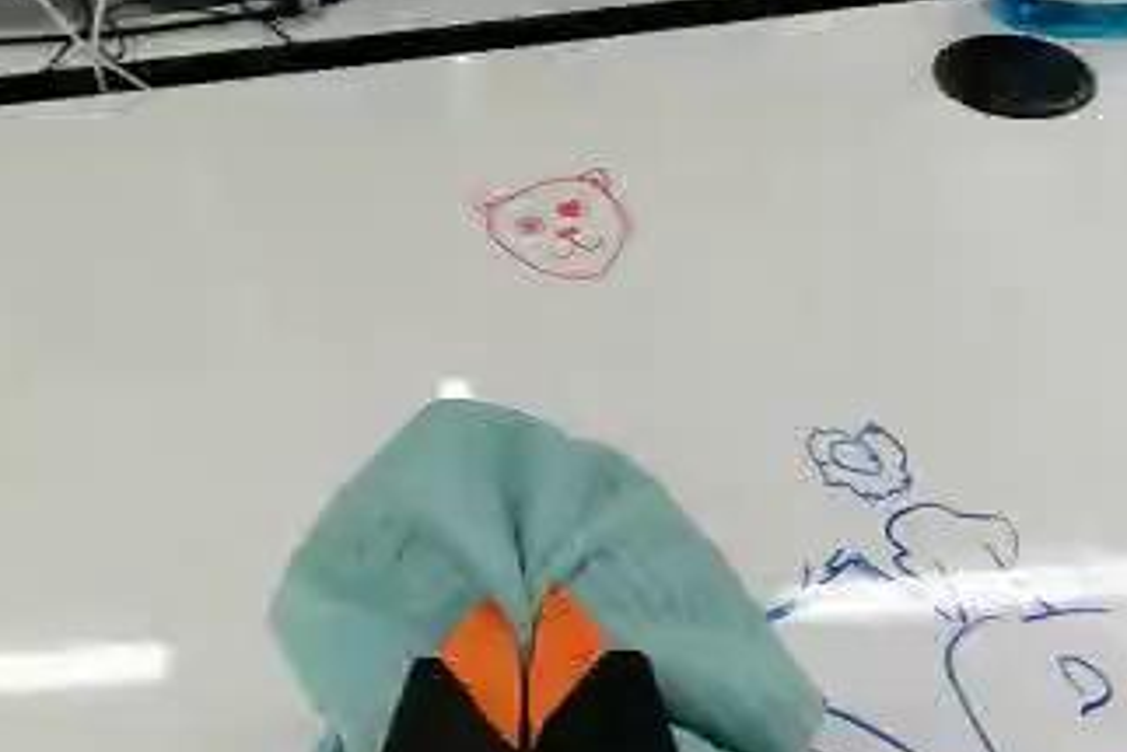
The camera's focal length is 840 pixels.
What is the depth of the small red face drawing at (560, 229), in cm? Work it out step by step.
Actual size ≈ 7.4 cm
Endpoints: (495, 244), (629, 215)
Size in the image = √((629 − 495)² + (244 − 215)²) = 137 px
Depth = focal length × actual size / size in the image = 840 × 7.4 / 137 = 45.4 cm
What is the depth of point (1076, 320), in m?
0.384
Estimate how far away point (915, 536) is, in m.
0.327
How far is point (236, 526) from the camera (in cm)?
34.7
